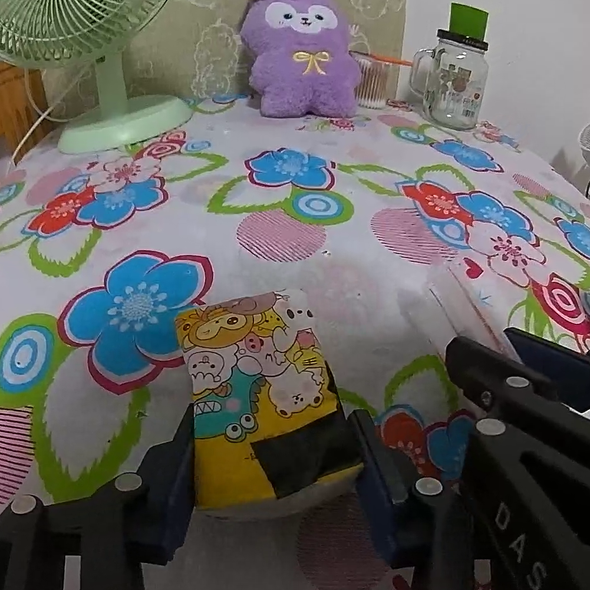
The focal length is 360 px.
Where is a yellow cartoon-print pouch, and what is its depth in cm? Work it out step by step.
Pixel: (265, 399)
Edge pixels: (194, 410), (335, 385)
Size in the image = √((335 − 194)² + (410 − 385)²) = 143 px
Real size ≈ 4.4 cm
Distance from the camera = focal length × real size / size in the image = 360 × 4.4 / 143 = 11.1 cm
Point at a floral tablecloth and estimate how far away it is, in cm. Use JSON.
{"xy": [94, 429], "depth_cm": 13.1}
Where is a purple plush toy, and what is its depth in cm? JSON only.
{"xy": [302, 57], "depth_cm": 33.8}
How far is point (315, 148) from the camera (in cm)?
31.4
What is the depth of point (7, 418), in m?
0.13
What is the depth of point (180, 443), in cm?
9.5
